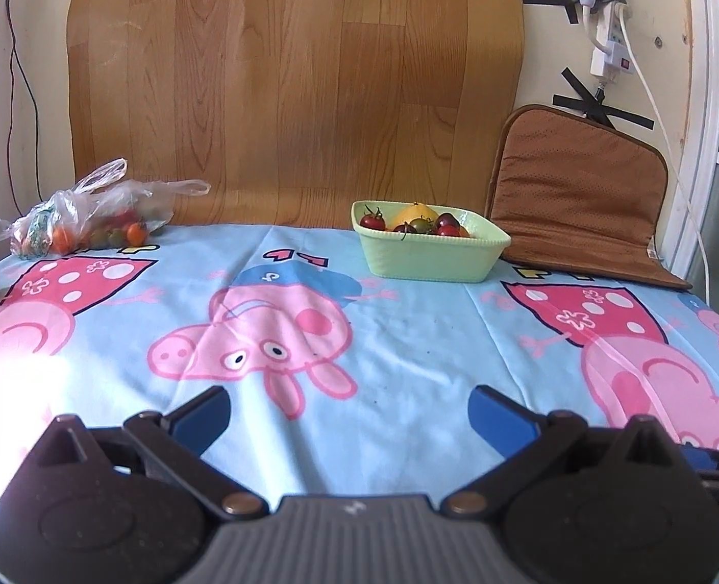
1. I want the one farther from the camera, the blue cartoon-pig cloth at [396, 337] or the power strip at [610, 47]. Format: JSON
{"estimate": "power strip"}
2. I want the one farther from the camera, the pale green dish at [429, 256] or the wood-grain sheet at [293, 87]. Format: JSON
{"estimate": "wood-grain sheet"}
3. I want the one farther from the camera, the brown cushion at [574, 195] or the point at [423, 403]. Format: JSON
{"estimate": "brown cushion at [574, 195]"}
